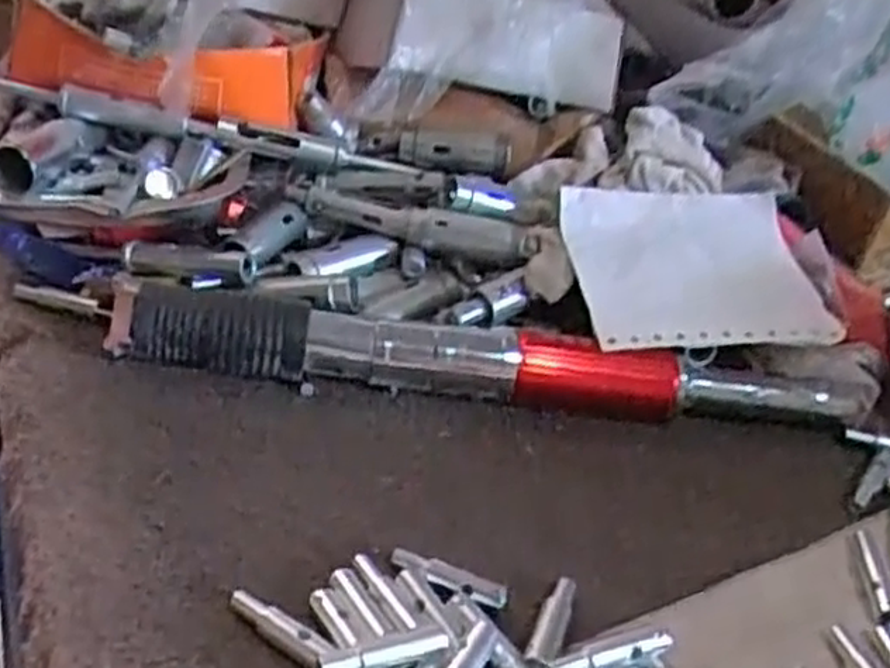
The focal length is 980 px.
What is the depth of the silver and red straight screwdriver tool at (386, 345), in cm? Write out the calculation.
Opposite edges: (12, 291), (861, 404)
Actual size across the line of sight ≈ 45.5 cm
Size in pixels = sqrt((861 - 12)^2 + (404 - 291)^2) = 856 px
Distance = focal length * actual size / size in pixels = 980 * 45.5 / 856 = 52.1 cm
